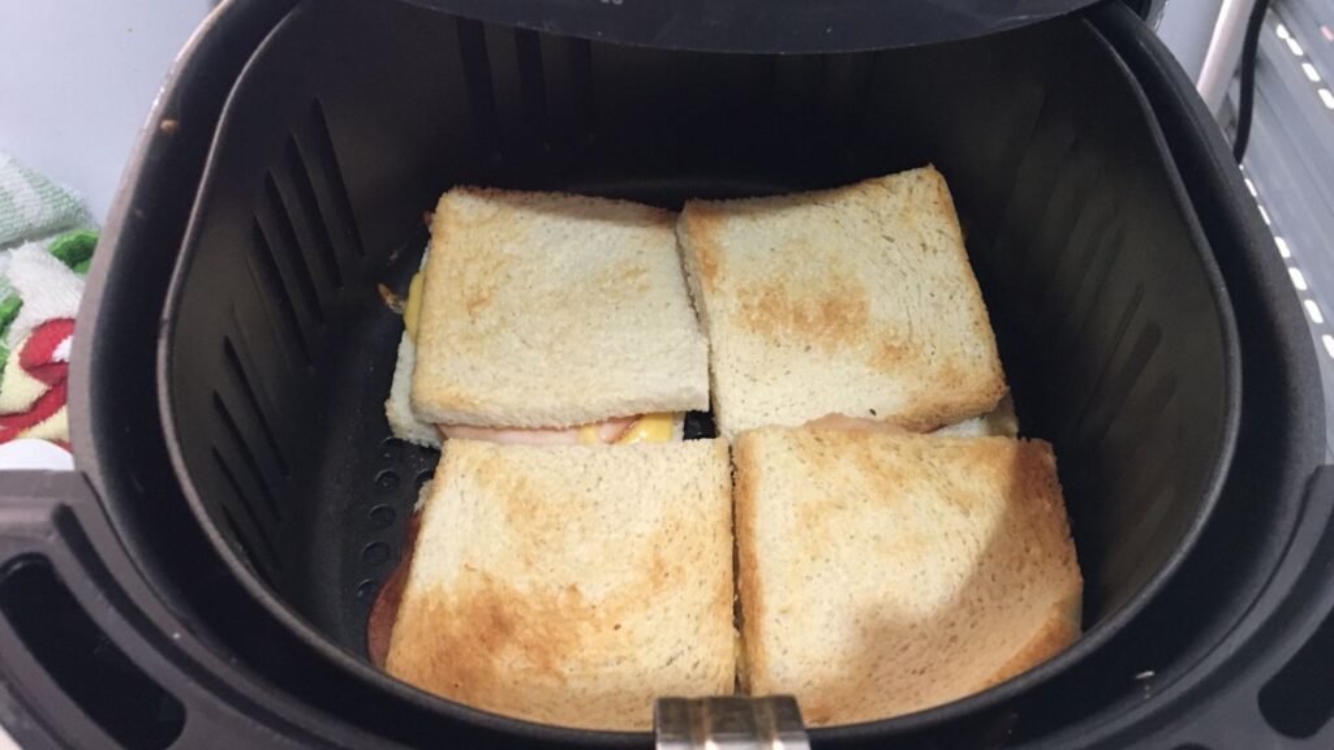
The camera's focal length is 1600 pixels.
Prompt: Tell me the width of the ventilation slot on basket at 334,176 in the real world. Report lengths in cm.
Response: ~0.6 centimetres.

Prompt: The white bread slice at 898,568 less wide than 5 centimetres?
Response: Nope.

Prompt: What's farther from the viewpoint: the ventilation slot on basket at 334,176 or the chrome handle at 728,724?
Response: The ventilation slot on basket.

